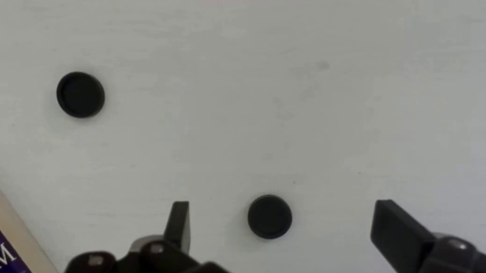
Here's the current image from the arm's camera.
The true width of the black circle at 81,94 is 32 mm.
The camera's distance to the black circle at 81,94 comes out to 239 mm.
